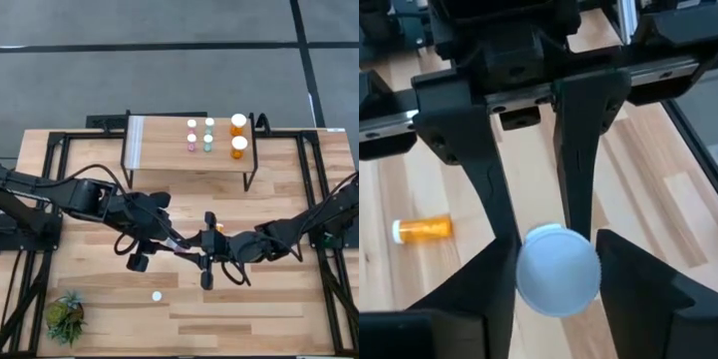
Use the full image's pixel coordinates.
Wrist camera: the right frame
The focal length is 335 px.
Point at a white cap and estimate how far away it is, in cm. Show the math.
Location: (558, 270)
Endpoints: (558, 224), (558, 317)
Size in the image = 317 − 224 = 93 px
Actual size ≈ 2.7 cm
Distance from the camera = focal length × actual size ÷ size in the image = 335 × 2.7 ÷ 93 = 9.7 cm
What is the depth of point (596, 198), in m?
0.408
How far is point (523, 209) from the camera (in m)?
0.404
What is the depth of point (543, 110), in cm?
47.2
